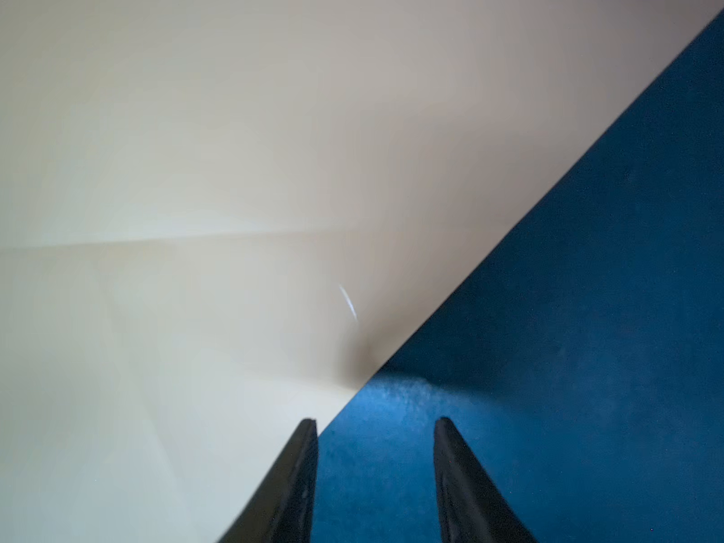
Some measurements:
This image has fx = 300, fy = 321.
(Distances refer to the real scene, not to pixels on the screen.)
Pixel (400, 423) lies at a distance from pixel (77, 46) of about 6.6 inches.
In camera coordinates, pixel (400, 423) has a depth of 4.8 inches.
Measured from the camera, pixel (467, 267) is 4.0 inches away.
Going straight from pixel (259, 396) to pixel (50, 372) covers 3.8 inches.
